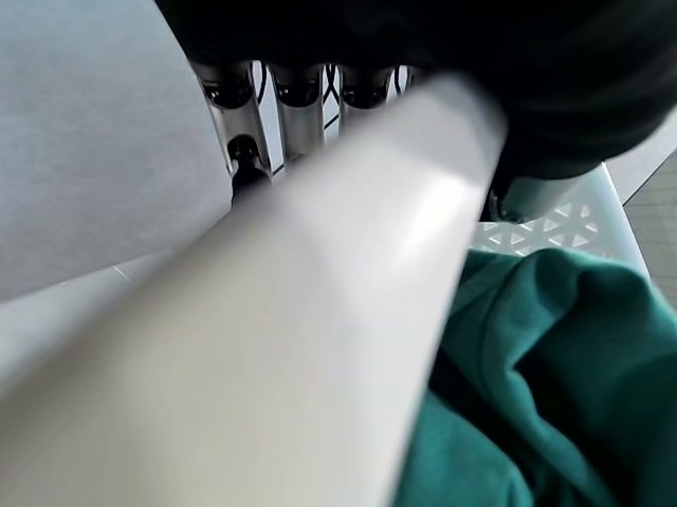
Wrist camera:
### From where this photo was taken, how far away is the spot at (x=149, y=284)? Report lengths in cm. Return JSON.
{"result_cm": 7.3}

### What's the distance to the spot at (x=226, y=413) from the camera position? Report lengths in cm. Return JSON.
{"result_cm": 6.3}

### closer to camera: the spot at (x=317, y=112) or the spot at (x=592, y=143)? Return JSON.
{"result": "spot at (x=592, y=143)"}

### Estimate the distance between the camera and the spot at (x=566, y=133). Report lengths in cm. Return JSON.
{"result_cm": 5.8}

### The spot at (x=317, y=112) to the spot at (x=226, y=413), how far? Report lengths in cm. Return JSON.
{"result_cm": 12.1}

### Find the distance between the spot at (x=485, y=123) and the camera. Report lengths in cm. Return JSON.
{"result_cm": 6.3}

